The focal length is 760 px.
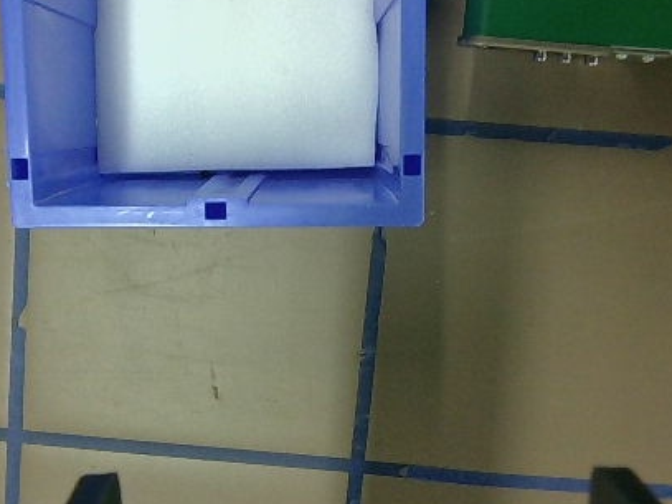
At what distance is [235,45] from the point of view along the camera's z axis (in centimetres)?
45.7

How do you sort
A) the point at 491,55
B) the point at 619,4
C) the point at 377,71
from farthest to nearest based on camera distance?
the point at 491,55 → the point at 377,71 → the point at 619,4

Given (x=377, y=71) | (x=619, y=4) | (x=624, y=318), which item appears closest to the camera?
(x=619, y=4)

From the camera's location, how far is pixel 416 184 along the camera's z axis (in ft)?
1.212

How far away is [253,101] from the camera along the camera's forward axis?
46.4 centimetres

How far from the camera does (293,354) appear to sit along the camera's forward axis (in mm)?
532

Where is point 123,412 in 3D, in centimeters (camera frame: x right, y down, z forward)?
(-15.1, 11.3, 53.8)

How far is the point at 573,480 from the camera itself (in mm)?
551

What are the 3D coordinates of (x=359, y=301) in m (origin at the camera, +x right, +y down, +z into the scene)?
(0.015, 0.034, 0.525)

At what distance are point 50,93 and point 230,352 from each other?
0.222m

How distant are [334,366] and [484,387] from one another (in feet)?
0.342

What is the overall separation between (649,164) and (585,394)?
0.161m

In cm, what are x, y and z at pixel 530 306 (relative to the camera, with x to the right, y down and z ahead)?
(13.1, 3.7, 52.8)

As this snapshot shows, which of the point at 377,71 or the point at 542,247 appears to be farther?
the point at 542,247

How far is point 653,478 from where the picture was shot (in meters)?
0.552

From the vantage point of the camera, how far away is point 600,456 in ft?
1.798

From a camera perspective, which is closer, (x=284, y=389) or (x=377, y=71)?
(x=377, y=71)

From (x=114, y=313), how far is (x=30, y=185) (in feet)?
0.574

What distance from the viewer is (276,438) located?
0.543 m

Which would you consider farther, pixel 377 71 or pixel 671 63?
pixel 671 63

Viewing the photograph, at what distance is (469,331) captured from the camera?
20.89 inches

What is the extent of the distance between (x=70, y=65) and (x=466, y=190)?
0.262 meters

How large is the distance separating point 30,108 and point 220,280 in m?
0.193
